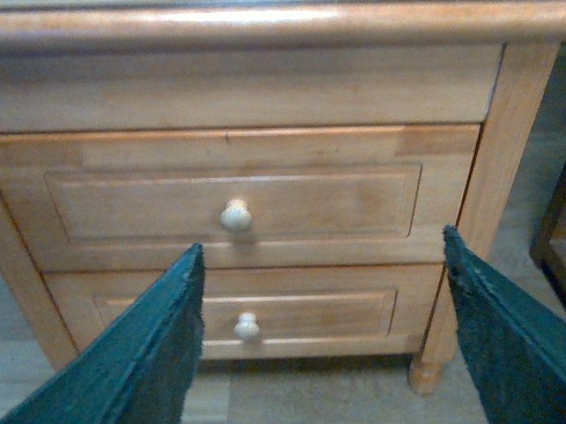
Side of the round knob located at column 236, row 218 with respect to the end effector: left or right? Left
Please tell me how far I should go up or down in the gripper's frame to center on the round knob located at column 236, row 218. Down 15.7cm
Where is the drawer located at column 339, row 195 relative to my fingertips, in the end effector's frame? Right 3.8cm, down 14.5cm and forward 22.6cm
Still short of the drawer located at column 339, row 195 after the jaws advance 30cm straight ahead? No
